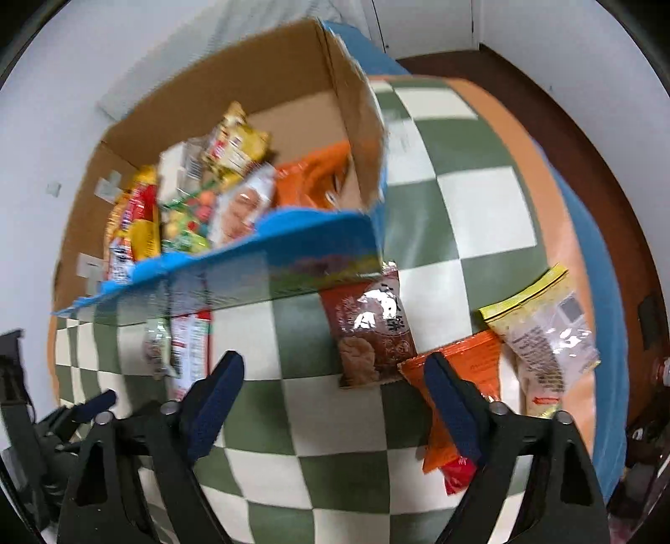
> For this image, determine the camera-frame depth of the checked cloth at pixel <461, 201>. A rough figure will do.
The checked cloth at pixel <461, 201> lies at roughly 190 mm from the camera.
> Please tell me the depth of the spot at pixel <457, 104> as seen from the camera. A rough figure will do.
The depth of the spot at pixel <457, 104> is 219 mm.
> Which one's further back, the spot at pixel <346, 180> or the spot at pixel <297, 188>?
Of the spot at pixel <346, 180> and the spot at pixel <297, 188>, the more remote from the camera is the spot at pixel <346, 180>.
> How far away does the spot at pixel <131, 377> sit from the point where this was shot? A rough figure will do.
The z-distance from the camera to the spot at pixel <131, 377> is 231 mm.
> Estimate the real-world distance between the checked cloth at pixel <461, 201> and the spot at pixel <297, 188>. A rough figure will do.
Between the checked cloth at pixel <461, 201> and the spot at pixel <297, 188>, the distance is 133 mm.
